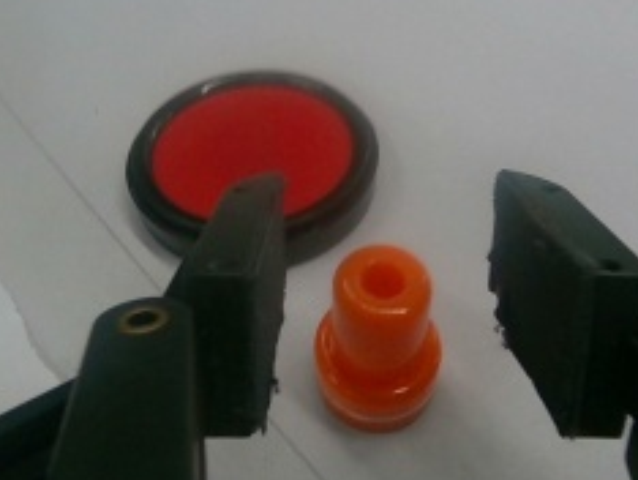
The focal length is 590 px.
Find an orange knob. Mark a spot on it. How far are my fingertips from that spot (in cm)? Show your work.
Where the fingertips would meet: pixel (383, 222), depth ≈ 11.2 cm
Orange knob: pixel (374, 342), depth ≈ 10.6 cm
Ahead = object depth - fingertip depth = 10.6 - 11.2 = -0.6 cm
Right of the fingertips ≈ -0.2 cm
Down from the fingertips ≈ 2.1 cm
Distance = √(ahead² + right² + down²) = √((-0.6)² + (-0.2)² + 2.1²) = 2.2 cm
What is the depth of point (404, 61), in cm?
21.3
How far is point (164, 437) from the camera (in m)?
0.051
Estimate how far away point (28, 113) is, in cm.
19.7
